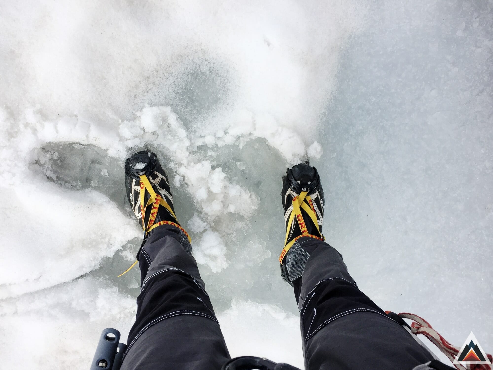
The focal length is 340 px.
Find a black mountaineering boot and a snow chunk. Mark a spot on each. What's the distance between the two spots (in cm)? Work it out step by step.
Black mountaineering boot: at (149, 193), depth ≈ 89.3 cm
Snow chunk: at (211, 251), depth ≈ 91.1 cm
Gap across the image ≈ 22.4 cm
Depth gap = 91.1 − 89.3 = 1.8 cm
Distance = √(gap across the image² + depth gap²) = √(22.4² + 1.8²) = 22.5 cm
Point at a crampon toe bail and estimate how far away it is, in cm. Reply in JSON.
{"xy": [140, 164], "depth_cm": 89.7}
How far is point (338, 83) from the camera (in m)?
0.870
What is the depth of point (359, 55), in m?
0.862
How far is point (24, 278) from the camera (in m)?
0.884
